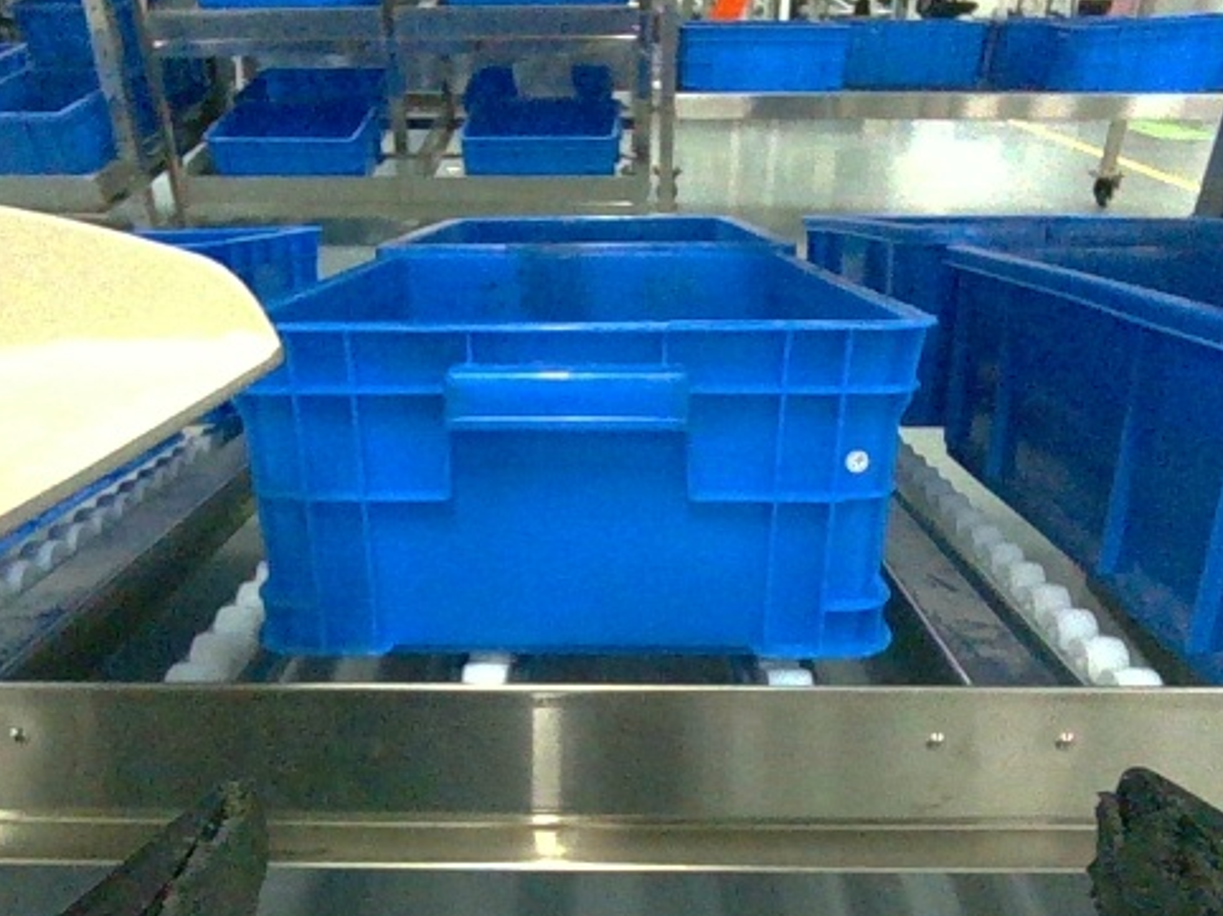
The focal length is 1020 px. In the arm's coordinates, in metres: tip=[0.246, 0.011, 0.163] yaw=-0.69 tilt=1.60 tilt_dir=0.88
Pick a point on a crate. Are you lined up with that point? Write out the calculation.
Crate: pixel (587, 465)
Spot straight below the gripper: below the image
Error right in the image ≈ -0.009 m
Error up in the image ≈ 0.367 m
Image right, in the arm's axes = (cos(yaw), sin(yaw)) = (cos(-0.69), sin(-0.69)) = (0.771, -0.637)
Image up, in the arm's axes = (-sin(yaw), cos(yaw)) = (0.637, 0.771)
Move = error right × image right + error up × image up = -0.009 × (0.771, -0.637) + 0.367 × (0.637, 0.771) = (0.227, 0.289) m
New position = tip + move = (0.246, 0.011) + (0.227, 0.289) = (0.473, 0.300) m
Distance to move = √(0.227² + 0.289²) = 0.367 m
Lined up (within 0.02 m)? 0.367 ≥ 0.02, so no
